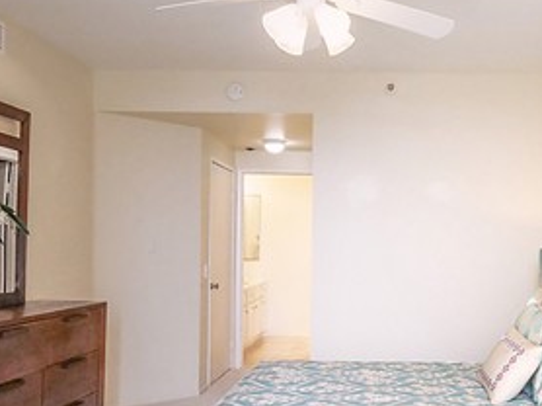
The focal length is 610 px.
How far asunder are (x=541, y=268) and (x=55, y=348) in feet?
9.56

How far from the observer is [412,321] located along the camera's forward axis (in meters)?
4.36

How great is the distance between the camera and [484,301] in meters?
4.29

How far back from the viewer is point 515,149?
435 cm

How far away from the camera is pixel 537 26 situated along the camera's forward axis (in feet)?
11.6

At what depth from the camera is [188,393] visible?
16.8 ft

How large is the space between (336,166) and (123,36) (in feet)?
5.29

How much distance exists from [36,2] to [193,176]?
1820mm

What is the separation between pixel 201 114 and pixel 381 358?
7.42 ft

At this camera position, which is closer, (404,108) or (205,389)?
(404,108)

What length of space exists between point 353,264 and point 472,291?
90 centimetres

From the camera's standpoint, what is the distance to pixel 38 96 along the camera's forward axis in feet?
14.1

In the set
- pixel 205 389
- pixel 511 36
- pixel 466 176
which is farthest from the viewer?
pixel 205 389

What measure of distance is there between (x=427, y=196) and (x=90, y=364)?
255cm

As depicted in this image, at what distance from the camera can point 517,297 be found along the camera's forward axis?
167 inches

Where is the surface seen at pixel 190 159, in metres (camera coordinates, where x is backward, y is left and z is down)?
(-5.26, 0.62, -0.33)

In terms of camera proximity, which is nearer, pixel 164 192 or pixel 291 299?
pixel 164 192

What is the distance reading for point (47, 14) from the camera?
3.93 meters

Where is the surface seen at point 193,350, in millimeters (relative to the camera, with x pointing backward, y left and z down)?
(-5109, 615, 1226)

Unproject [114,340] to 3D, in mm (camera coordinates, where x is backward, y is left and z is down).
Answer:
(-4986, 1207, 1101)

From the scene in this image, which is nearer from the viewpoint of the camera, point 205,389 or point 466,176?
point 466,176

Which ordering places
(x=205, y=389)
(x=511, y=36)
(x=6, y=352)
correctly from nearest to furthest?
(x=6, y=352)
(x=511, y=36)
(x=205, y=389)

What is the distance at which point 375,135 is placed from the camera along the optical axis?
14.9ft
